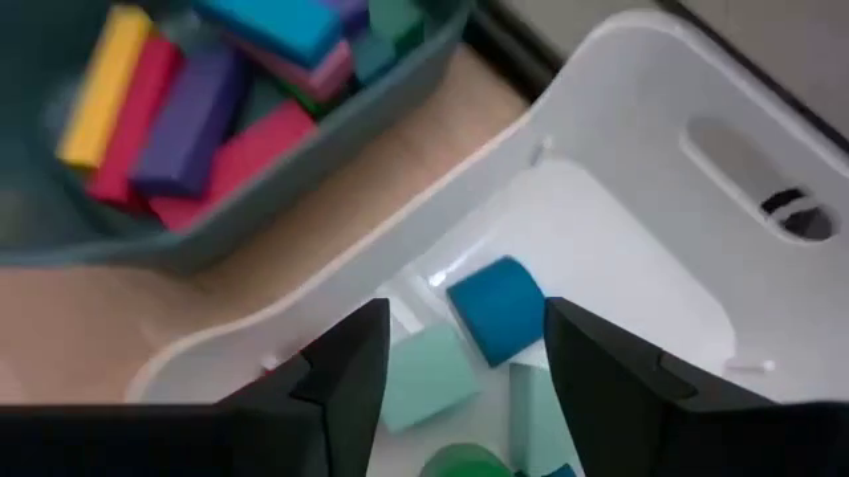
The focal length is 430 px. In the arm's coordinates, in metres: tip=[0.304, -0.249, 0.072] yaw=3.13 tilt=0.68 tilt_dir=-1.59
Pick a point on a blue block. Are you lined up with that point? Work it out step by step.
Blue block: at (496, 298)
Spot straight below the gripper: (453, 335)
Error right in the picture ≈ 0.017 m
Error up in the picture ≈ 0.014 m
Picture right, in the arm's axes = (cos(yaw), sin(yaw)) = (cos(3.13), sin(3.13)) = (-1.000, 0.012)
Picture up, in the arm's axes = (-sin(yaw), cos(yaw)) = (-0.012, -1.000)
Move = error right × picture right + error up × picture up = 0.017 × (-1.000, 0.012) + 0.014 × (-0.012, -1.000) = (-0.017, -0.014) m
Target = tip + move = (0.304, -0.249) + (-0.017, -0.014) = (0.287, -0.263) m
Distance to move = √((-0.017)² + (-0.014)²) = 0.022 m
Lined up (within 0.02 m)? 0.022 ≥ 0.02, so no
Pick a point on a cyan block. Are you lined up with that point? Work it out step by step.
Cyan block: at (431, 382)
Spot straight below the gripper: (453, 335)
Error right in the picture ≈ -0.008 m
Error up in the picture ≈ -0.016 m
Picture right, in the arm's axes = (cos(yaw), sin(yaw)) = (cos(3.13), sin(3.13)) = (-1.000, 0.012)
Picture up, in the arm's axes = (-sin(yaw), cos(yaw)) = (-0.012, -1.000)
Move = error right × picture right + error up × picture up = -0.008 × (-1.000, 0.012) + (-0.016) × (-0.012, -1.000) = (0.008, 0.016) m
Target = tip + move = (0.304, -0.249) + (0.008, 0.016) = (0.312, -0.233) m
Distance to move = √(0.008² + 0.016²) = 0.018 m
Lined up (within 0.02 m)? 0.018 < 0.02, so yes
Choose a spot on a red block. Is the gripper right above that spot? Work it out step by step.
Red block: at (252, 151)
Spot straight below the gripper: (453, 335)
Error right in the picture ≈ -0.085 m
Error up in the picture ≈ 0.076 m
Picture right, in the arm's axes = (cos(yaw), sin(yaw)) = (cos(3.13), sin(3.13)) = (-1.000, 0.012)
Picture up, in the arm's axes = (-sin(yaw), cos(yaw)) = (-0.012, -1.000)
Move = error right × picture right + error up × picture up = -0.085 × (-1.000, 0.012) + 0.076 × (-0.012, -1.000) = (0.084, -0.077) m
Target = tip + move = (0.304, -0.249) + (0.084, -0.077) = (0.388, -0.326) m
Distance to move = √(0.084² + (-0.077)²) = 0.114 m
Lined up (within 0.02 m)? 0.114 ≥ 0.02, so no
